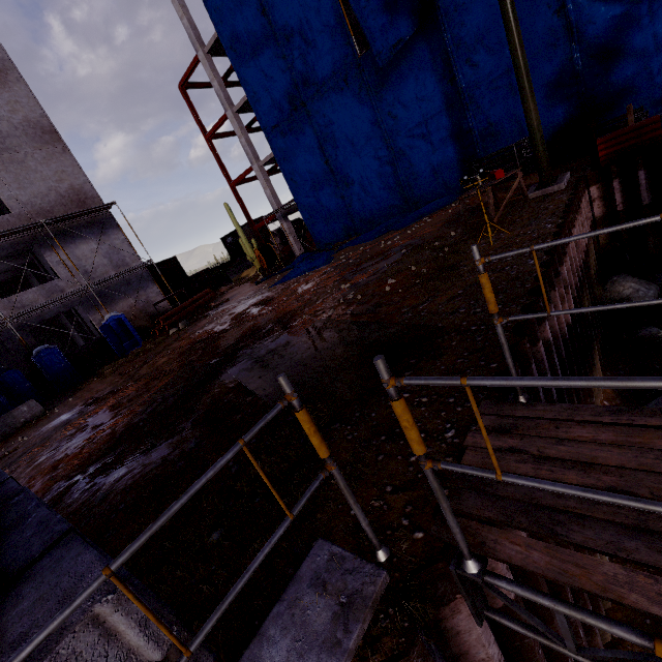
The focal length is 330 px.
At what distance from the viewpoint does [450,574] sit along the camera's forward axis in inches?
79.5

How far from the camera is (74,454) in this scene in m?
6.92

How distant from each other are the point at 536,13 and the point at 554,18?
68cm

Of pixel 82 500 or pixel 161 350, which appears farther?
pixel 161 350

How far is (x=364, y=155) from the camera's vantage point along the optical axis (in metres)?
18.7

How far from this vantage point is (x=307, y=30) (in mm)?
17047

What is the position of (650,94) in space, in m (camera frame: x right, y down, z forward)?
(11.16, -8.27, 11.58)

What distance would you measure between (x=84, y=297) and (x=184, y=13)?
20484 mm

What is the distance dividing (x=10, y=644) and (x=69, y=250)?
24.6 meters

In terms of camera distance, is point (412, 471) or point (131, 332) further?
point (131, 332)

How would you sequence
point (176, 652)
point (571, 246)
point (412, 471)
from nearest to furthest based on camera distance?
point (176, 652)
point (412, 471)
point (571, 246)

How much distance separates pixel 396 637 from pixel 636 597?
1145 millimetres

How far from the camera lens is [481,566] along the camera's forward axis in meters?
1.86

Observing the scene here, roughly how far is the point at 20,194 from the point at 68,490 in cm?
2159

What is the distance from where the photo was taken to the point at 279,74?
19.1 meters

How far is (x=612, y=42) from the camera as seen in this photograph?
452 inches

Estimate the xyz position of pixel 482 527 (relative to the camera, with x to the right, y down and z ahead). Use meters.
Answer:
(0.93, 1.20, 2.03)

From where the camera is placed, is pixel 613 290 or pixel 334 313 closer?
pixel 334 313

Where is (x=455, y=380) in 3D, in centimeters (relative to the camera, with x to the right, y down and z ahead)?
(48, 19, 128)

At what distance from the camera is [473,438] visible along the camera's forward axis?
2672mm

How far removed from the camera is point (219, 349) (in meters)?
10.5

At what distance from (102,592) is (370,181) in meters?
20.7

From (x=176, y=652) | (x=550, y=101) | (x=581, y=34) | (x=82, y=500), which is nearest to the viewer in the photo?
(x=176, y=652)
